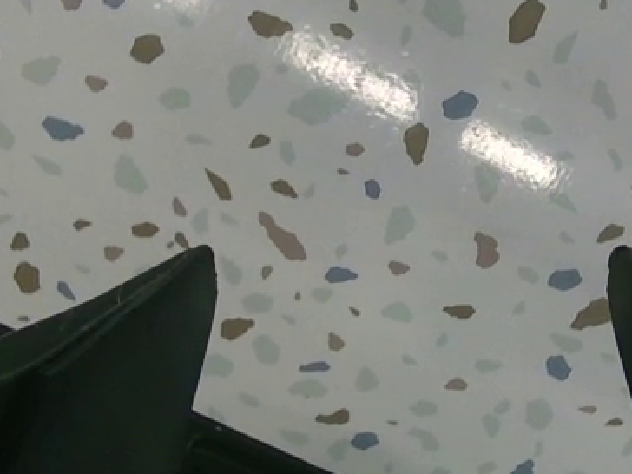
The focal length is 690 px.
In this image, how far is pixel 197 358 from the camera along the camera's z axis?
0.142 m

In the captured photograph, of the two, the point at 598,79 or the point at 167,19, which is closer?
the point at 598,79

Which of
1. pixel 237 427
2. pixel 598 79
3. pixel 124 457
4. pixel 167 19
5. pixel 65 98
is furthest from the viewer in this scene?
pixel 237 427

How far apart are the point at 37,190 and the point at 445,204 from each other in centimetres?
20.0

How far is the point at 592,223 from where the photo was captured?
11.92 inches

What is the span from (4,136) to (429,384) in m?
0.243

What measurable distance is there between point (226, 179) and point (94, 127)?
0.215ft

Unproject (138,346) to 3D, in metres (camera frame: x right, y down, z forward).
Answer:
(-0.028, 0.017, 0.114)

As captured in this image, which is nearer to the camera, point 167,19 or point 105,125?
point 167,19

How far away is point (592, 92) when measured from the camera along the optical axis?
0.277 metres

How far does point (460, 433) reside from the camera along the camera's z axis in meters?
0.370

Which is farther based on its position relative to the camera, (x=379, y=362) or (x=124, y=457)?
(x=379, y=362)

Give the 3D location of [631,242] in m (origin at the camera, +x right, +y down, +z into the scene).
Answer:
(0.147, 0.003, 0.303)

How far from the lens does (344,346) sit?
0.360 m

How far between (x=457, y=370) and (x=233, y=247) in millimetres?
130

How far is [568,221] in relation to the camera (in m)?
0.305

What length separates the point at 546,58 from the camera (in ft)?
0.902

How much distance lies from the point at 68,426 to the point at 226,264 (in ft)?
0.847

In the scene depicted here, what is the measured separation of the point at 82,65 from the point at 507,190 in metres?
0.201

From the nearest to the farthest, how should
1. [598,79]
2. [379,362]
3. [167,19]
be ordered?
[598,79], [167,19], [379,362]

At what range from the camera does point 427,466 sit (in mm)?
385

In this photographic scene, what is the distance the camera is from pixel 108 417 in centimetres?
10.5

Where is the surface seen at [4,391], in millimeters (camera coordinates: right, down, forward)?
(-33, 17, 81)
